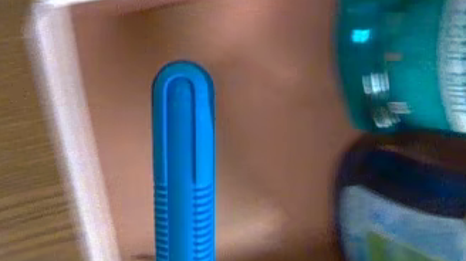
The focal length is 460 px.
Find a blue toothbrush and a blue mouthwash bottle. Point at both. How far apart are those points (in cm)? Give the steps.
Blue toothbrush: pixel (182, 85), depth: about 7.7 cm
Blue mouthwash bottle: pixel (456, 239), depth: about 18.9 cm
Difference in the image plane: about 11.8 cm
Depth difference = 18.9 - 7.7 = 11.2 cm
Distance = sqrt(difference in the image plane^2 + depth difference^2) = sqrt(11.8^2 + 11.2^2) = 16.3 cm
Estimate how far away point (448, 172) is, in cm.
22.1
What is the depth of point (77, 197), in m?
0.219
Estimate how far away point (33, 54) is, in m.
0.197
